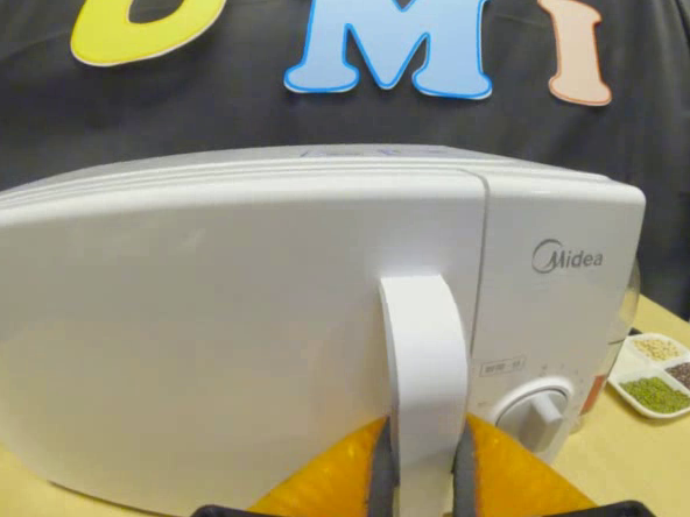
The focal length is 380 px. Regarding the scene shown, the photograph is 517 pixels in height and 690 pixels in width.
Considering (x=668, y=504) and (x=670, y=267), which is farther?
(x=670, y=267)

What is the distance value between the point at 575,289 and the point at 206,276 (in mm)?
125

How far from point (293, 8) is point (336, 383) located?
0.647 m

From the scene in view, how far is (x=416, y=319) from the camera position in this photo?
0.321 ft

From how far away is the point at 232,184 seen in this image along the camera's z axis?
4.04 inches

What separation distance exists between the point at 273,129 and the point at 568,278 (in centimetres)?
55.0

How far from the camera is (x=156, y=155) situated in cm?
53.2

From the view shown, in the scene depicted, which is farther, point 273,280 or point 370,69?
point 370,69

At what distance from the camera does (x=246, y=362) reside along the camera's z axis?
0.382 ft

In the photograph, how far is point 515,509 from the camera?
0.217ft

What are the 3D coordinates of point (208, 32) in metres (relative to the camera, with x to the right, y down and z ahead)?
(-0.248, -0.412, 0.473)

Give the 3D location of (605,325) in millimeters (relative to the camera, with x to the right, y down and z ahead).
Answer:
(107, 32, 125)

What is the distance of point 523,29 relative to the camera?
52.8 centimetres

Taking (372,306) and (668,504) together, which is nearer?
(372,306)

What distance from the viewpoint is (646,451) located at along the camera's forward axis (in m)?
0.213

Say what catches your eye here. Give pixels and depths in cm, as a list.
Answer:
- white microwave (222,326): 11.2 cm
- control dial (534,408): 12.8 cm

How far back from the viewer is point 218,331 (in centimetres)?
11.3

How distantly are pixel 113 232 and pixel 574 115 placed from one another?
0.766m
